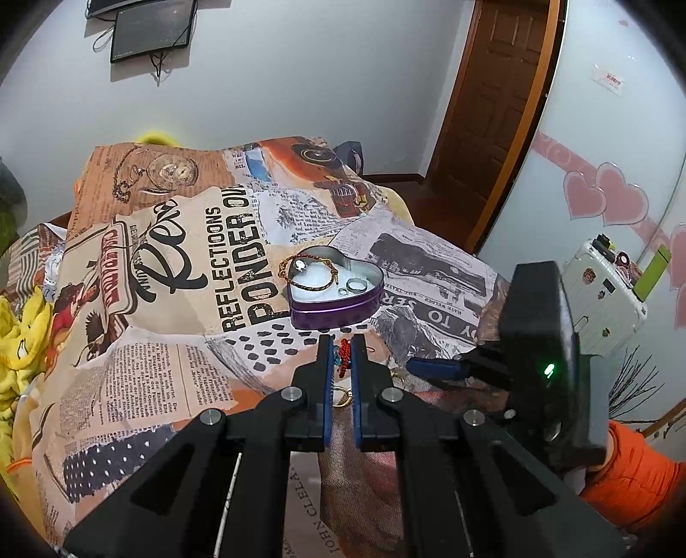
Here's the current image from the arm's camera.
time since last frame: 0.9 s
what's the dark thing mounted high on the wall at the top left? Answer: a flat black screen
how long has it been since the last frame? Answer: it's been 0.9 s since the last frame.
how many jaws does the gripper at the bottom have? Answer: two jaws
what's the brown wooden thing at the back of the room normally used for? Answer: it's a door, used for getting in and out of a room or closing it off.
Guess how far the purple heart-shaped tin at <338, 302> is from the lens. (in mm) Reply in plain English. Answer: The depth at the purple heart-shaped tin at <338, 302> is 233 mm.
